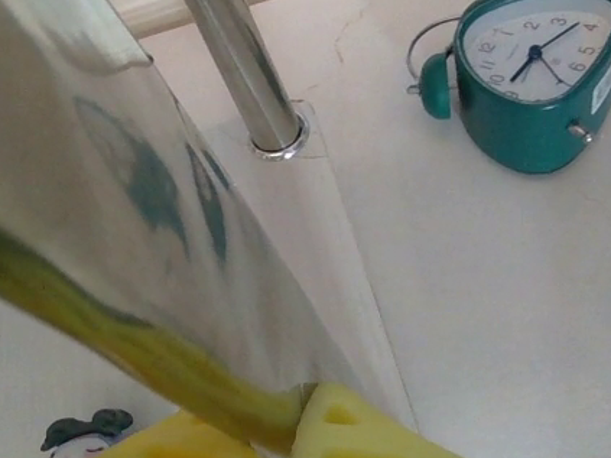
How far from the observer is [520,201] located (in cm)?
30.6

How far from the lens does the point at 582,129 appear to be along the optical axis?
0.277m

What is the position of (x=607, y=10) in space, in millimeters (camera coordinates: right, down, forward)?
(147, -107, 282)

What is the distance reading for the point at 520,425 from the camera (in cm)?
25.8

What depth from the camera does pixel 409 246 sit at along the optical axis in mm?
309

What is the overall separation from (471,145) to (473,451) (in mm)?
165

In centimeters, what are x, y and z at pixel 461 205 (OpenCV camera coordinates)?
(8.5, -1.3, 31.4)

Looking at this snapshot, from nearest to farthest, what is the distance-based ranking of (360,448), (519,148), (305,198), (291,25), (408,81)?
(360,448)
(519,148)
(305,198)
(408,81)
(291,25)

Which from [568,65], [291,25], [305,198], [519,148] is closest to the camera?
[568,65]

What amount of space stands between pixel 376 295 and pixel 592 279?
4.09 inches

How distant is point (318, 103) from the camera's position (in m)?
0.370

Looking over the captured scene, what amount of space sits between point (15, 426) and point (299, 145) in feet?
0.720

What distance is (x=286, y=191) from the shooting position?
34.5cm

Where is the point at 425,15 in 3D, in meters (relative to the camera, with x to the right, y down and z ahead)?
(0.080, -0.144, 0.383)

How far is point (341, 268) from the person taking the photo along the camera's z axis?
12.34 inches

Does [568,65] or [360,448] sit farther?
[568,65]

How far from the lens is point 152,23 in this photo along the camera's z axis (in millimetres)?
446

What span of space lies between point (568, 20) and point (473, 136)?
7.4 centimetres

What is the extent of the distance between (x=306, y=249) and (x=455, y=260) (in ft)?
0.266

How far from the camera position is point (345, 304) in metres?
0.303

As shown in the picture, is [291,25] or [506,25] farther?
[291,25]

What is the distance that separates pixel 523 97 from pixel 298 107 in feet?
0.486

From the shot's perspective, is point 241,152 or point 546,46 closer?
point 546,46
